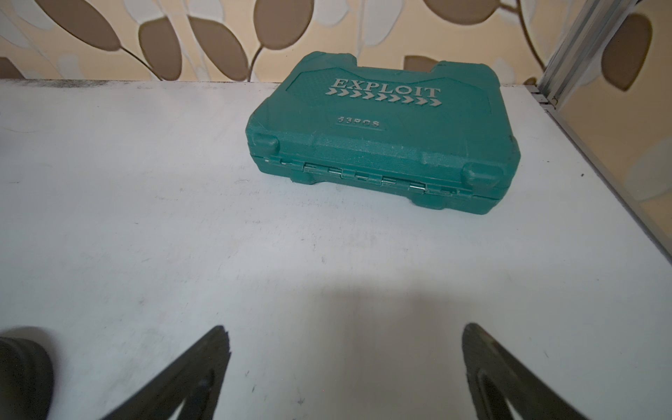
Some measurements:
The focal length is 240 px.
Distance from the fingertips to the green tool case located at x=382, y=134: 6.2 in.
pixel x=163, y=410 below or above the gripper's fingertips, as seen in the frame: Below.
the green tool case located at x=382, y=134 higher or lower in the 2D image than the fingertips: Higher.
